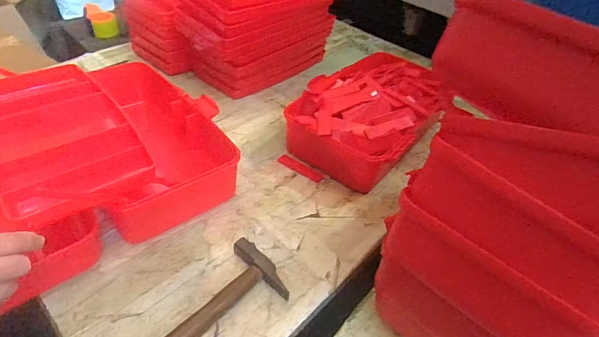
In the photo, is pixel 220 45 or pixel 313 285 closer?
pixel 313 285

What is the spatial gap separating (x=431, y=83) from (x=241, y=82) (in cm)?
38.0

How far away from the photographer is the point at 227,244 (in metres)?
0.540

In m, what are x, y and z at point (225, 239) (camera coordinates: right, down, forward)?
(-0.105, 0.102, 0.546)

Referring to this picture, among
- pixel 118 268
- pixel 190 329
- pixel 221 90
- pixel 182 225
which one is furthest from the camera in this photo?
pixel 221 90

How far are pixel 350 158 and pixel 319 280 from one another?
0.647 feet

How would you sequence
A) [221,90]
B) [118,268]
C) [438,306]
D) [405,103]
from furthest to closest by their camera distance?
[221,90] > [405,103] > [118,268] > [438,306]

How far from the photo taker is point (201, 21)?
726 millimetres

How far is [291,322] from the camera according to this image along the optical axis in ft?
1.524

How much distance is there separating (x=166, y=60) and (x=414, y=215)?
2.418ft

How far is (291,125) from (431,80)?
0.301 metres

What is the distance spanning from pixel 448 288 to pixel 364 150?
0.297 m

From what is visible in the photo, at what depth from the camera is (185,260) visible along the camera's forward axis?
518 mm

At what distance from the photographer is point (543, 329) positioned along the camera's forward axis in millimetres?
299

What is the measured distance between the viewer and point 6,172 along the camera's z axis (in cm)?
44.5

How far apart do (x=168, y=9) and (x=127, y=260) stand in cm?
50.2

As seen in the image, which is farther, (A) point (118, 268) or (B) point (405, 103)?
(B) point (405, 103)

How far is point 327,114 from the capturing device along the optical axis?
0.648 meters

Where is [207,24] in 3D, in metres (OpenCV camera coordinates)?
(-0.173, -0.271, 0.719)

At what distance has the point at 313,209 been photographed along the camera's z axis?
23.92 inches

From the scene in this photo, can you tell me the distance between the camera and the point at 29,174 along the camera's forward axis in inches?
17.70

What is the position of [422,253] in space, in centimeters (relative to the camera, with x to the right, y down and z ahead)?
(11.3, 7.8, 35.1)

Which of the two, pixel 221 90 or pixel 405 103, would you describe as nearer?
pixel 405 103
